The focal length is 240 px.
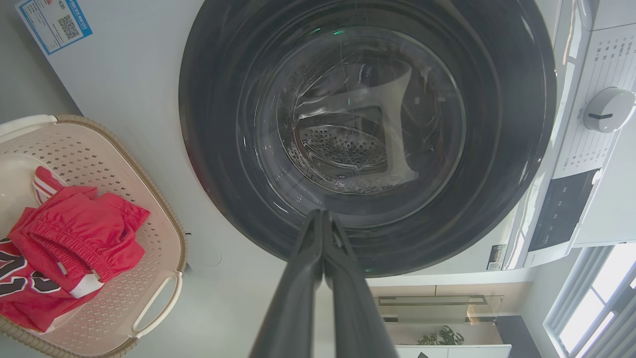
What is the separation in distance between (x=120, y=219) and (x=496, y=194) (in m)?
0.51

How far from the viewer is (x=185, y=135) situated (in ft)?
1.02

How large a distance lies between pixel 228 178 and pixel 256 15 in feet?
0.69

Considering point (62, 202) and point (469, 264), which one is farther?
point (469, 264)

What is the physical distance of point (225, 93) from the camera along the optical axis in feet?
0.94

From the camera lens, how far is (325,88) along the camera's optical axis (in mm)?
330

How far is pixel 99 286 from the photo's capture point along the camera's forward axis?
298mm

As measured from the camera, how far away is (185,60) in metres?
0.27

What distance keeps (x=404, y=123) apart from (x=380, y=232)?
172mm

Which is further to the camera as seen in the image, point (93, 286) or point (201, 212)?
point (201, 212)

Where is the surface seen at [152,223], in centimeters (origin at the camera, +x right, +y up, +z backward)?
(-27.0, -7.8, -38.0)

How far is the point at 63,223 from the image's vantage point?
0.26 metres

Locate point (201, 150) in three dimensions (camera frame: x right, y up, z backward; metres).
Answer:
(-0.159, 0.033, -0.321)

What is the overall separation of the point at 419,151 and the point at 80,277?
465 millimetres

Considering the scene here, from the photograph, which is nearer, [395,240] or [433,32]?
[433,32]

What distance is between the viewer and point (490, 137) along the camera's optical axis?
284 mm

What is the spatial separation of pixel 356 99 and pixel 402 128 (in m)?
0.08

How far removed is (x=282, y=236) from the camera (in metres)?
0.37

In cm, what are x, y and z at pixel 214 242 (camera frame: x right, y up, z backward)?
(-21.3, -13.8, -48.2)

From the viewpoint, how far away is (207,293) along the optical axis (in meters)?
0.63

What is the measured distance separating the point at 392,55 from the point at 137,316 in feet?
1.60
